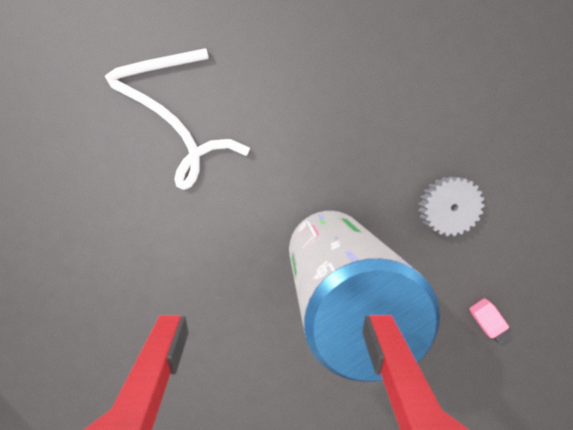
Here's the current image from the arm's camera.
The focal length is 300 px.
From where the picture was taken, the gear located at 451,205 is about 0.262 metres away.
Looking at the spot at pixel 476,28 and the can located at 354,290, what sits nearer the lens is the can located at 354,290.
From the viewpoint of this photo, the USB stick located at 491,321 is 0.280 metres away.
